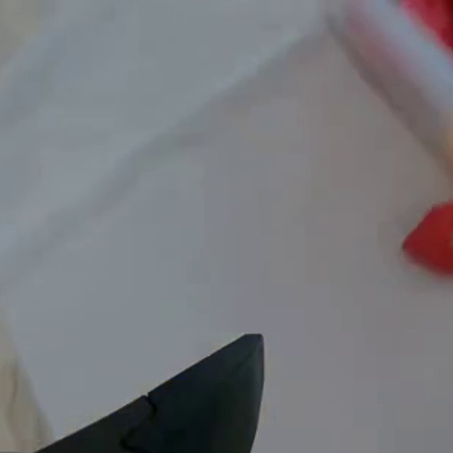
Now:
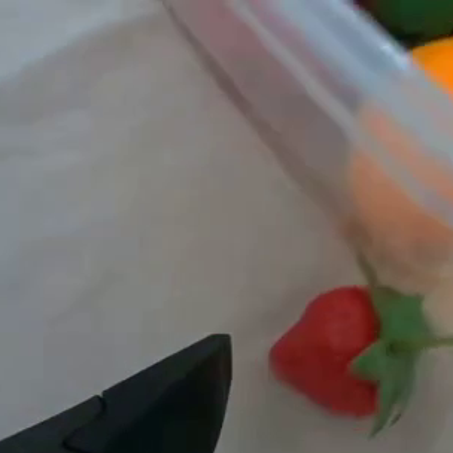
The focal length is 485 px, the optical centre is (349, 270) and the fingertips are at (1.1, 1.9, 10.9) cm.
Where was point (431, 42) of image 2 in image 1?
out of view
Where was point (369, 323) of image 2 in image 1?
out of view
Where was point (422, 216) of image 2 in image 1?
out of view
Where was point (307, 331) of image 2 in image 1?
[424, 229]
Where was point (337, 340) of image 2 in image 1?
[441, 232]
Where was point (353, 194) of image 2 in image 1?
out of view
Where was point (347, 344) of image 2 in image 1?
[448, 234]
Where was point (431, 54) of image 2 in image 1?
out of view
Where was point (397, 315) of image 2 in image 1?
out of view
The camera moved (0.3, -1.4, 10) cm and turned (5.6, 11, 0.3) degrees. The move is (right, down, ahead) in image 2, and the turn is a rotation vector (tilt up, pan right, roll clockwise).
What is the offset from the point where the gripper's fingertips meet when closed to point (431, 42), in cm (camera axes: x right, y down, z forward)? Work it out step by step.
Same point in image 1: out of view, so can't triangulate
Depth by eye ≈ 12.3 cm
Right of the camera = (x − centre x) × depth ÷ focal length = (431 − 349) × 12.3 ÷ 485 = 2.1 cm
Down from the camera = (y − centre y) × depth ÷ focal length = (42 − 270) × 12.3 ÷ 485 = -5.8 cm
Offset = (right, down, depth) − fingertips = (2.1, -5.8, 12.3) − (1.1, 1.9, 10.9) = (1.0, -7.7, 1.4) cm
Is that point where the fingertips would close? no
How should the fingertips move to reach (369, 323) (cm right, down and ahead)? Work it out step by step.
Same point in image 1: out of view, so can't triangulate
Depth by eye ≈ 12.2 cm
Right of the camera = (x − centre x) × depth ÷ focal length = (369 − 349) × 12.2 ÷ 485 = 0.5 cm
Down from the camera = (y − centre y) × depth ÷ focal length = (323 − 270) × 12.2 ÷ 485 = 1.3 cm
Offset = (right, down, depth) − fingertips = (0.5, 1.3, 12.2) − (1.1, 1.9, 10.9) = (-0.6, -0.6, 1.3) cm
Is that point where the fingertips would close? maybe
